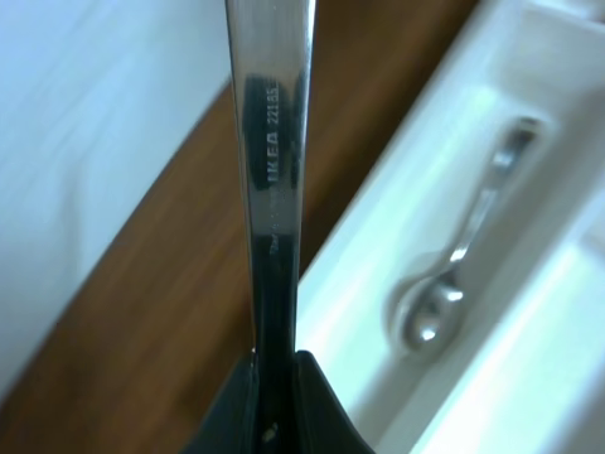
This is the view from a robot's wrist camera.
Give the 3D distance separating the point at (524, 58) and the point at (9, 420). ~22.1 inches.
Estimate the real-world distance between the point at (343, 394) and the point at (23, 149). ~11.4 inches.
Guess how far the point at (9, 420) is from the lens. ~15.7 inches.
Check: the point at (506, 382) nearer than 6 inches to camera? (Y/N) N.
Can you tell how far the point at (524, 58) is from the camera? ~11.4 inches.
